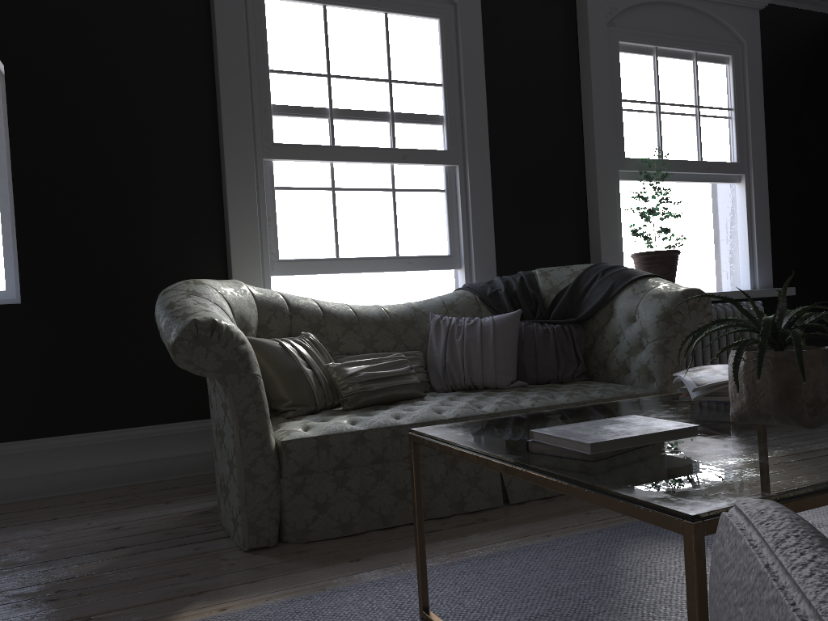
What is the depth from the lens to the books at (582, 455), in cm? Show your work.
Edge pixels: (526, 444), (659, 448)
True size across the view: about 31.6 cm
Apparent size = sqrt((659 - 526)^2 + (448 - 444)^2) = 133 px
Focal length: about 720 px
Depth = focal length * true size / apparent size = 720 * 31.6 / 133 = 171.1 cm
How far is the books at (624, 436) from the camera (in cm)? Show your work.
Edge pixels: (531, 438), (698, 425)
True size across the view: about 38.2 cm
Apparent size = sqrt((698 - 531)^2 + (438 - 425)^2) = 168 px
Depth = focal length * true size / apparent size = 720 * 38.2 / 168 = 163.7 cm
